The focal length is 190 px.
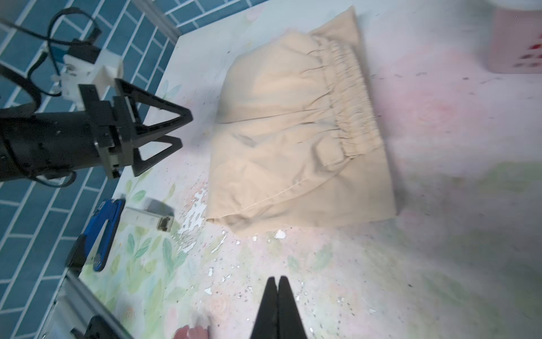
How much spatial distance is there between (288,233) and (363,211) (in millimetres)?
101

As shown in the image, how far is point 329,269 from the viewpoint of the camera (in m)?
0.228

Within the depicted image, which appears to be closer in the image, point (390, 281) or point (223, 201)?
point (390, 281)

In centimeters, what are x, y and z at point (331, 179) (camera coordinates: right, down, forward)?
(7.4, 0.6, 25.0)

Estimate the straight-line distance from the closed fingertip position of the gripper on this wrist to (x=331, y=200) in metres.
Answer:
0.164

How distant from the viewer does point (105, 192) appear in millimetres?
543

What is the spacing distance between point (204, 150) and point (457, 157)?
0.396m

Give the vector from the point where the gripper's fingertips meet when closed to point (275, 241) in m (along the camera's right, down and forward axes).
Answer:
(0.002, 0.037, 0.175)

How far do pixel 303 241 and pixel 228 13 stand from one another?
61.5 cm

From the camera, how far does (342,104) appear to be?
0.768ft

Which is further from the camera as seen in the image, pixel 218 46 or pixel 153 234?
pixel 218 46

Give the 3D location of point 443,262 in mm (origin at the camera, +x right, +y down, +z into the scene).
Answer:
(164, 80, 185)

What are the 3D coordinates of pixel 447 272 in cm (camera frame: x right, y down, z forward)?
(16.5, 8.7, 18.2)

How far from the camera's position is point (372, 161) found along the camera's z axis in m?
0.228

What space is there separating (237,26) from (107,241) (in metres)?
0.583

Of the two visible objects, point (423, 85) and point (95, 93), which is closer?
point (95, 93)

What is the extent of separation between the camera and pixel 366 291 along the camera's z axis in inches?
8.08

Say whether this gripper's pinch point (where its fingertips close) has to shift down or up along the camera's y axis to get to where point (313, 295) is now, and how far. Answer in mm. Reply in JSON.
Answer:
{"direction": "down", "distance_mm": 83}

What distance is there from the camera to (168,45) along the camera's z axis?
64.9cm

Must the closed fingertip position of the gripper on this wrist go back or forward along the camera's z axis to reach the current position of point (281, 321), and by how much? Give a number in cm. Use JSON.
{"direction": "back", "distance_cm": 2.9}

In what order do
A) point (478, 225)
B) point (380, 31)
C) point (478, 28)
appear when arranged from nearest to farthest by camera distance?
point (478, 225)
point (478, 28)
point (380, 31)

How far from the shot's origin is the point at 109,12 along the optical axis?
20.16 inches

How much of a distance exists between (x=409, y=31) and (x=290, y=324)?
369 mm

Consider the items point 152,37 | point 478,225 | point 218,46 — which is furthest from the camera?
point 152,37

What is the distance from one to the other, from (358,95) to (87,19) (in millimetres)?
680

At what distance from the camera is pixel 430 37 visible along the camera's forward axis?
0.256m

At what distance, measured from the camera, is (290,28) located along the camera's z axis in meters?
0.393
